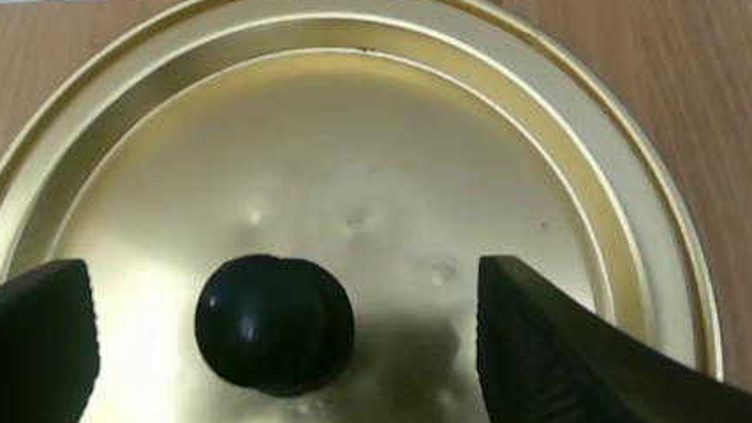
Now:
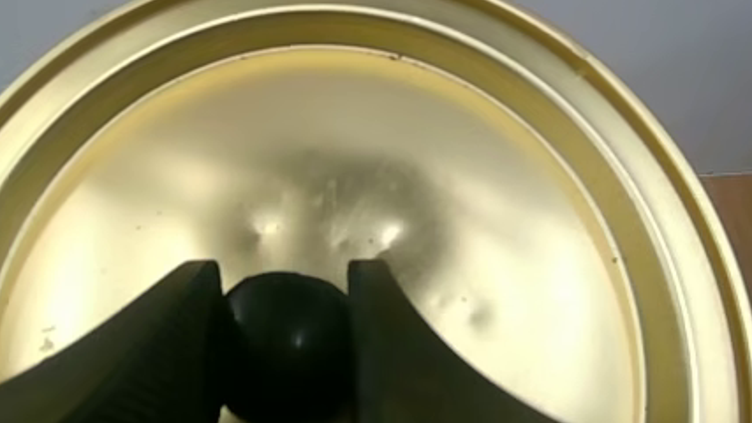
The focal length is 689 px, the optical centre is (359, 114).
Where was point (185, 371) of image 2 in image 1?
on the gripper
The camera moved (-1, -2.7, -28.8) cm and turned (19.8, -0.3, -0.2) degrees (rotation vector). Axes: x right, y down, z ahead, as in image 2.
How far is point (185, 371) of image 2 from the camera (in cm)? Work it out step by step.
Same point in image 1: it moves with the camera, so can't triangulate
Depth by eye ~ 9.6 cm
